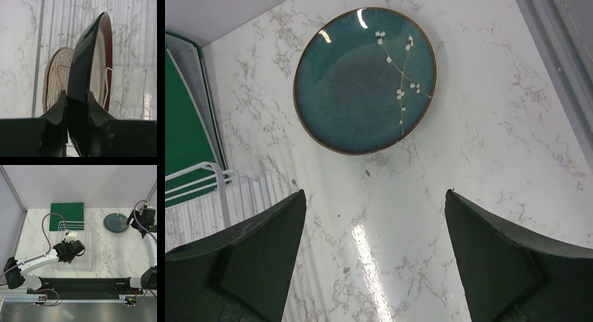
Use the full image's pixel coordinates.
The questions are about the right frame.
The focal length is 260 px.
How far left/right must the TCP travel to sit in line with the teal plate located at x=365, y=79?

I'd say 1.5 cm to the left.

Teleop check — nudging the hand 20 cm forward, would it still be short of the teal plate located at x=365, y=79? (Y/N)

Y.

